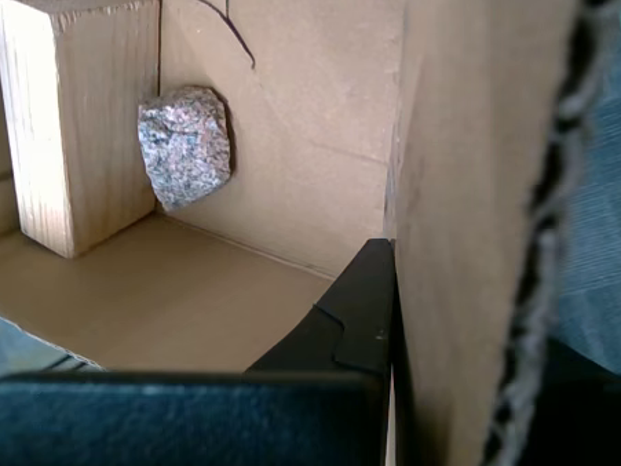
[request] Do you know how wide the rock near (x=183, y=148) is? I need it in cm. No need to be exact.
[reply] 4cm
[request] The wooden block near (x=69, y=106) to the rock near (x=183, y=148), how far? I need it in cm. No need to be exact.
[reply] 5cm
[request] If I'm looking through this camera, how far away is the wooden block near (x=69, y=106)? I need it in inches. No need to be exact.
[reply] 9in
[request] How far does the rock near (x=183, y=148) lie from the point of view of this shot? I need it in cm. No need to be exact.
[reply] 25cm
